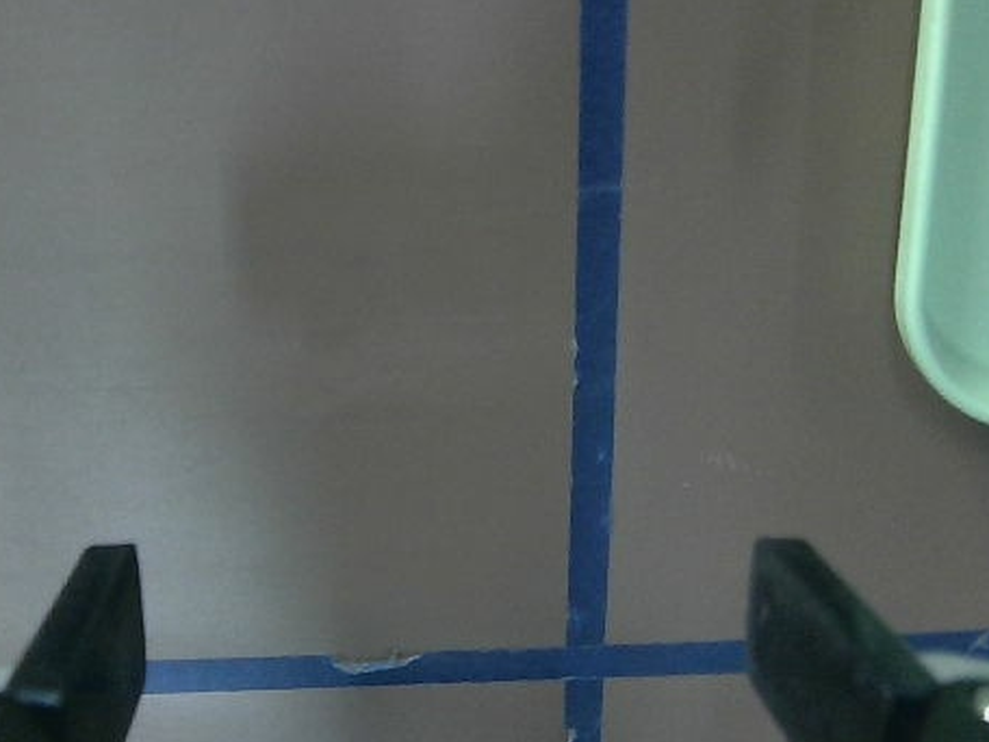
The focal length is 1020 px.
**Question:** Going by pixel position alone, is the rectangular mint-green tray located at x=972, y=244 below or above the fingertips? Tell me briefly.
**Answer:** The rectangular mint-green tray located at x=972, y=244 appears above the fingertips in the photo.

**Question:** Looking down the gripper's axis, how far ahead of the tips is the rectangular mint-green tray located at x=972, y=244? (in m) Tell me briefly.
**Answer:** Approx. 0.072 m.

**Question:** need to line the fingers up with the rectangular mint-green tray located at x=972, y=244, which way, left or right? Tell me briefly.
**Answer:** Right, that's it.

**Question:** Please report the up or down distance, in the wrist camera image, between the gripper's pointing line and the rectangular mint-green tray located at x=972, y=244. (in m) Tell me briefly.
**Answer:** Should be 0.042 m up.

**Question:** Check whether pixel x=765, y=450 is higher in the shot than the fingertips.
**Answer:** Yes.

